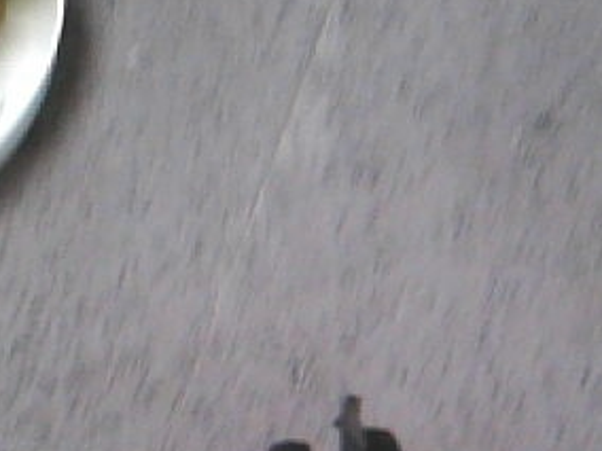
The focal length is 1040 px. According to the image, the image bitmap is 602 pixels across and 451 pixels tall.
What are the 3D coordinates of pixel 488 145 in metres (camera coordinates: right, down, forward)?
(0.062, -0.027, 0.346)

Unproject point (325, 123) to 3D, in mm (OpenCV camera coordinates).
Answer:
(8, -35, 355)

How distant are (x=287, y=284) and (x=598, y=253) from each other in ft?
0.318

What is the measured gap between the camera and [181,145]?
0.354 meters

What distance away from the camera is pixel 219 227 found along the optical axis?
33.6 cm

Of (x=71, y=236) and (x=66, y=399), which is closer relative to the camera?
(x=66, y=399)

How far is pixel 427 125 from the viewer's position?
0.351 metres

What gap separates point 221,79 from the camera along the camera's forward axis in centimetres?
36.7

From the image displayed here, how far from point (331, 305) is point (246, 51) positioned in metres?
0.107

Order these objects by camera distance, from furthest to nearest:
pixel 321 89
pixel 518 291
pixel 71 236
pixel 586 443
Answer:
pixel 321 89 → pixel 71 236 → pixel 518 291 → pixel 586 443

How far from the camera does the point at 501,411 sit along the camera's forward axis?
11.69 inches

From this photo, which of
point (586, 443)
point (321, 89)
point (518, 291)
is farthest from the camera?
point (321, 89)

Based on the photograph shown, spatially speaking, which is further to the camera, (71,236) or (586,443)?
(71,236)

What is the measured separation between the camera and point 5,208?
34.5cm

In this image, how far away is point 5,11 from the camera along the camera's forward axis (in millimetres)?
384

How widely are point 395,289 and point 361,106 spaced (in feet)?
0.235

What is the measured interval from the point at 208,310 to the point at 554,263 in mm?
107

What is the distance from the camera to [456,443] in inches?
11.53

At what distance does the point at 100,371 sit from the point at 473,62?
165mm

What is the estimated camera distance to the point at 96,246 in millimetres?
335

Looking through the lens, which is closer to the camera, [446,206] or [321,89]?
[446,206]

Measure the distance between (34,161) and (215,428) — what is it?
0.116 m

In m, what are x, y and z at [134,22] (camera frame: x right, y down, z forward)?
(-0.061, -0.074, 0.384)
